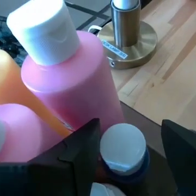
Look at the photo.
What distance lies between the small blue bottle near 123,149 and the tips of the gripper?
1.6 cm.
